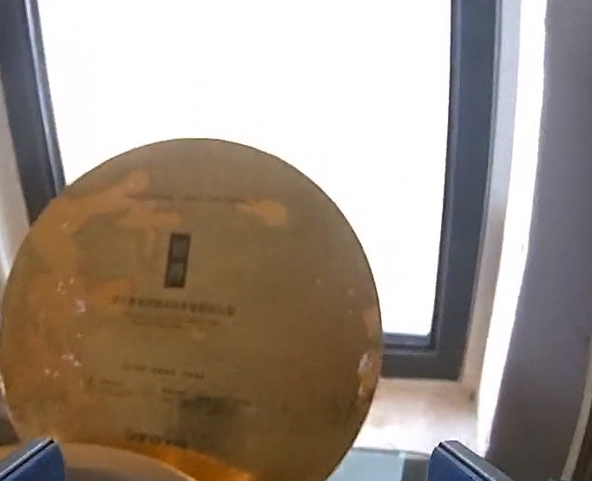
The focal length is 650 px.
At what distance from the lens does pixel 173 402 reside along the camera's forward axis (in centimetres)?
54.7

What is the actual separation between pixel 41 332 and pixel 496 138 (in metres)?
0.456

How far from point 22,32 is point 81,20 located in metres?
0.060

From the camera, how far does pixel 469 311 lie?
2.149ft

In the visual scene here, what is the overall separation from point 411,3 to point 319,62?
103 mm

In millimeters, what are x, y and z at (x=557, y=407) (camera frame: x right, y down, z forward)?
(234, 141, 529)

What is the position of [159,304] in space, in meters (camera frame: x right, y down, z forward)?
(-0.120, 0.055, 0.559)

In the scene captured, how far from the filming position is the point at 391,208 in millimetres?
639

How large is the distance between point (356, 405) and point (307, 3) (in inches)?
14.09

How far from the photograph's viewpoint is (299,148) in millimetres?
628

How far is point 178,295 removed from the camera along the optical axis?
0.557m

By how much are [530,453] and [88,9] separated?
23.69 inches

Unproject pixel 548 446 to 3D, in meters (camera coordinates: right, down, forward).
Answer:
(0.237, 0.184, 0.548)

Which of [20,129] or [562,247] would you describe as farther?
[20,129]

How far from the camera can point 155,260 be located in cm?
56.2

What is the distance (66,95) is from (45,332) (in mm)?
244

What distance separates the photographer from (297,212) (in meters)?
0.540

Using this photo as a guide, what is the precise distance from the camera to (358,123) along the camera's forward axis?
0.610 metres

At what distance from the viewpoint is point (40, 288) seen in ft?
1.893

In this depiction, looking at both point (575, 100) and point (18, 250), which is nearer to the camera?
point (575, 100)

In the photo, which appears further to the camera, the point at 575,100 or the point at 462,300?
the point at 462,300
